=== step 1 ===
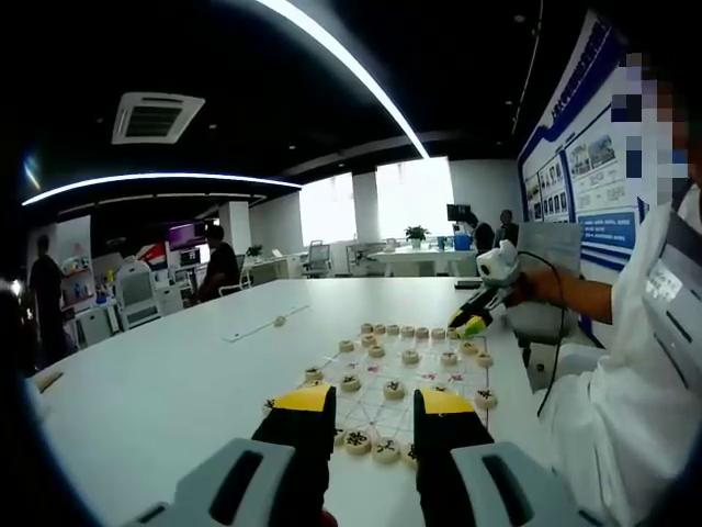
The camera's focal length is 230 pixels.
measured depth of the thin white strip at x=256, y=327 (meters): 0.56
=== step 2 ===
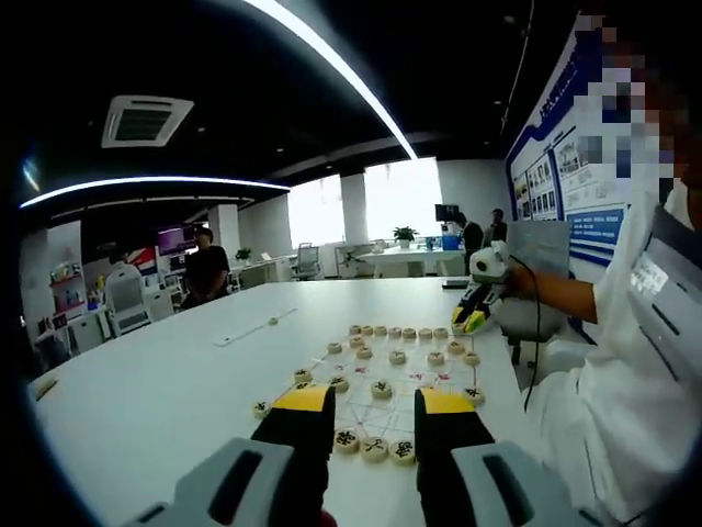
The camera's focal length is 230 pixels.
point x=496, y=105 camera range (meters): 2.28
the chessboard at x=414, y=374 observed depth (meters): 0.31
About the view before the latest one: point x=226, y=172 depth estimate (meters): 3.50
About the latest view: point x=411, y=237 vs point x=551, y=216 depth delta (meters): 1.20
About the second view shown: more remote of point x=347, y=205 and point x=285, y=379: point x=347, y=205
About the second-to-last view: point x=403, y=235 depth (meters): 4.80
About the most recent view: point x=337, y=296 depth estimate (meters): 0.82
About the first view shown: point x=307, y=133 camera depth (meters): 3.14
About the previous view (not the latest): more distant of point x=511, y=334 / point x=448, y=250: point x=448, y=250
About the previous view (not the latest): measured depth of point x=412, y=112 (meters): 2.73
